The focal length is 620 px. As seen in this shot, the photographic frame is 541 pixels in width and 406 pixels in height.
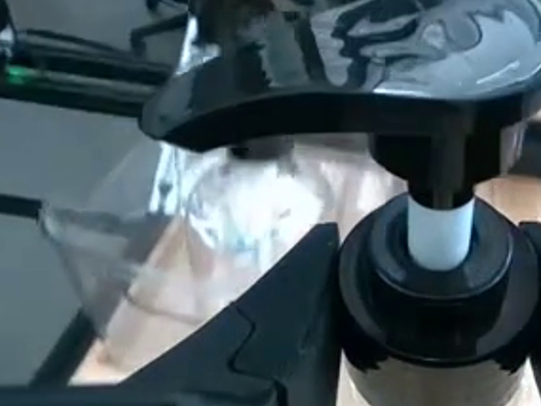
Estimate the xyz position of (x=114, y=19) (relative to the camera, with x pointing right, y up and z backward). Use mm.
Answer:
(-589, 711, -2481)

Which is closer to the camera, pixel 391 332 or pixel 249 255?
pixel 391 332

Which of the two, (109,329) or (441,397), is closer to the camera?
(441,397)

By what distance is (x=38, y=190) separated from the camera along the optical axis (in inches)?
69.30

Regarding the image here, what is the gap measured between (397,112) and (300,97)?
1.1 centimetres

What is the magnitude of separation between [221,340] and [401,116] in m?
0.030

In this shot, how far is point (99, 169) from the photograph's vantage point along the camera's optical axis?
182.5 centimetres

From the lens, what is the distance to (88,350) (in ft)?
1.271

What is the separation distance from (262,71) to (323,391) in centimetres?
4.3

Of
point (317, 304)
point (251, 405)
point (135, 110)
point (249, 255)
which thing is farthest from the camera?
point (135, 110)

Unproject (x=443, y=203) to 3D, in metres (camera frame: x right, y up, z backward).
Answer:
(0.021, 0.000, -0.073)

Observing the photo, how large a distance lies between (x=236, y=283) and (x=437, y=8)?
0.807 feet

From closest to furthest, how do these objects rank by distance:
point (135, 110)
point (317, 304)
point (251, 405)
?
point (251, 405) < point (317, 304) < point (135, 110)

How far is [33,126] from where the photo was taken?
2000mm

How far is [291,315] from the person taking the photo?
0.073 m

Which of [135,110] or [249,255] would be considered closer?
[249,255]

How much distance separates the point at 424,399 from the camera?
84mm

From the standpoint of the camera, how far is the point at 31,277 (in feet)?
4.986

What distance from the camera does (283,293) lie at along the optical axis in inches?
3.12

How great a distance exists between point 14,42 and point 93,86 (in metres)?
0.093

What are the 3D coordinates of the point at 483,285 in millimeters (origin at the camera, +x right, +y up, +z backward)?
(28, -11, -78)

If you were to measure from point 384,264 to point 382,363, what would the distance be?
1.3cm

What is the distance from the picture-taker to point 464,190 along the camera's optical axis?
72 mm
